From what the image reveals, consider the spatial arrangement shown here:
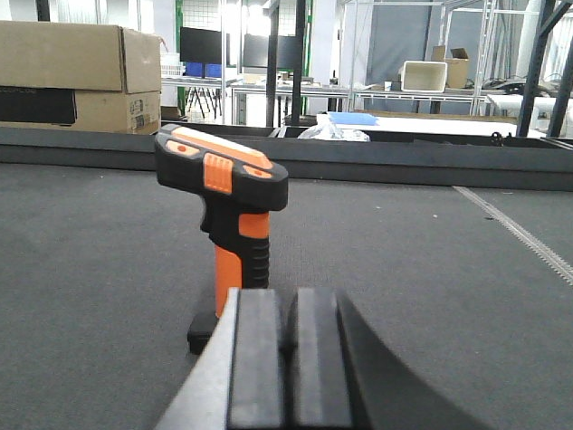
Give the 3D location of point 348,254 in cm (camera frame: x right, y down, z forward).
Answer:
(8.1, 5.2, 59.3)

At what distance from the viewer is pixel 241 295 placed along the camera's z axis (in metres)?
0.110

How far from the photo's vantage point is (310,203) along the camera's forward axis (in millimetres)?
795

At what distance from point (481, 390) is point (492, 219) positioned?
1.446 feet

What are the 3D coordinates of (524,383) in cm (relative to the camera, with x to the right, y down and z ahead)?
(18.9, 13.4, 36.7)

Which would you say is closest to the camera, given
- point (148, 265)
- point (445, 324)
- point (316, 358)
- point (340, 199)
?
point (316, 358)

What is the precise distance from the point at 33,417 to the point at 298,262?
32.4cm

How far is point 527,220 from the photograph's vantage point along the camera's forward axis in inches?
29.22

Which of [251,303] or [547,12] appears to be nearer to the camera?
[251,303]

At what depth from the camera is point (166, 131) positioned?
0.339m

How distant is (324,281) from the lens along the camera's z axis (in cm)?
52.4

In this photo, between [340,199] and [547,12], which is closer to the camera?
[340,199]

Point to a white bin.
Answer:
(424, 76)

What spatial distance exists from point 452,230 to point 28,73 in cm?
89.5

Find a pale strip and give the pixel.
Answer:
(521, 236)

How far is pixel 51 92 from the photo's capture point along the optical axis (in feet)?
3.170

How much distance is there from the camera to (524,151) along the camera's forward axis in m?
0.908

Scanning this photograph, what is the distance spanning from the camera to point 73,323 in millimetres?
427
